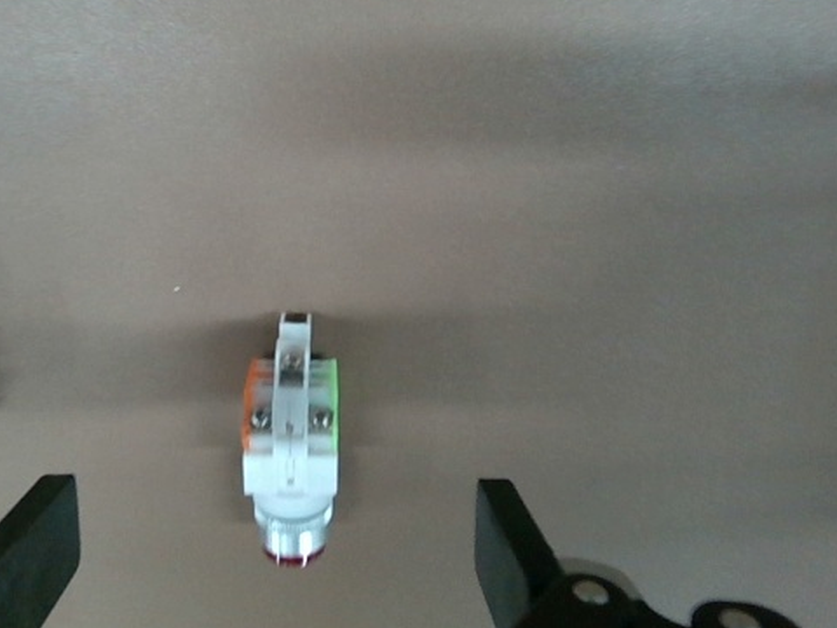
| the red button @ x=292, y=436 relative offset (hand frame) (centimeters) | right: 0 / up: 0 / forward: 5 |
